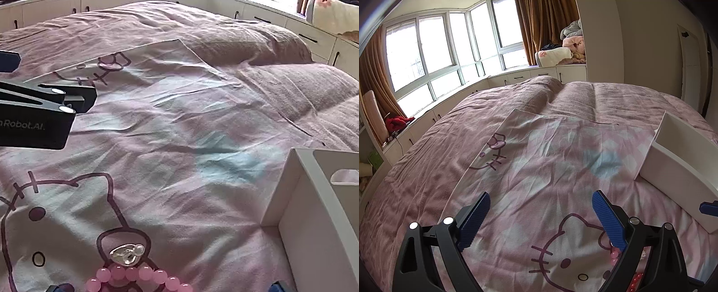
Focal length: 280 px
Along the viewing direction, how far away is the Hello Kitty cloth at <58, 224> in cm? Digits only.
22.0

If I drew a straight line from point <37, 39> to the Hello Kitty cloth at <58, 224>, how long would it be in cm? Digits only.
72.6

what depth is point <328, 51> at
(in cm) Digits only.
152.5

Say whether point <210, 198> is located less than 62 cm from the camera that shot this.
yes

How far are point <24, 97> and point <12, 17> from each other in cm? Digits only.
154.0

